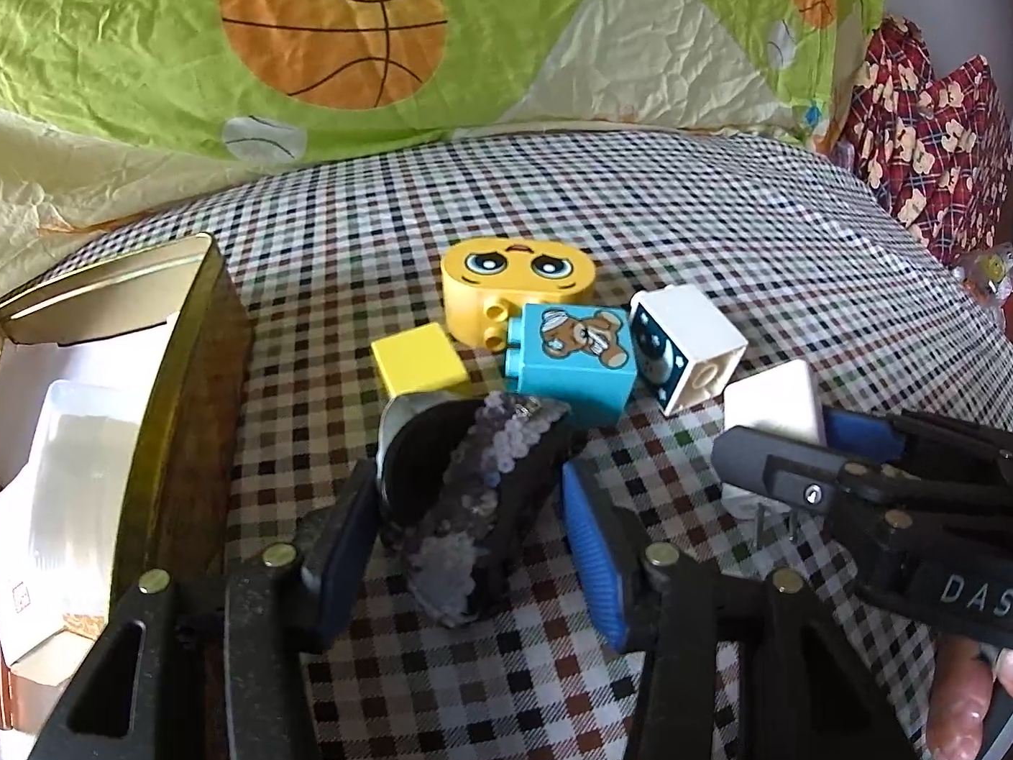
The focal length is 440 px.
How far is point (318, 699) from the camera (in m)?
0.09
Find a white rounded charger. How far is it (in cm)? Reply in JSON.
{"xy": [776, 404], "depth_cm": 11.8}
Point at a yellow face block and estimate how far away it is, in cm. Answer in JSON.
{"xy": [517, 285], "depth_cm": 16.3}
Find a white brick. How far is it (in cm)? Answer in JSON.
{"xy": [686, 345], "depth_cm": 14.0}
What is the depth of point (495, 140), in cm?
34.5
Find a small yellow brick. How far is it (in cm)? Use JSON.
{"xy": [417, 359], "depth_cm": 14.0}
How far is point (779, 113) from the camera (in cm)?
38.1
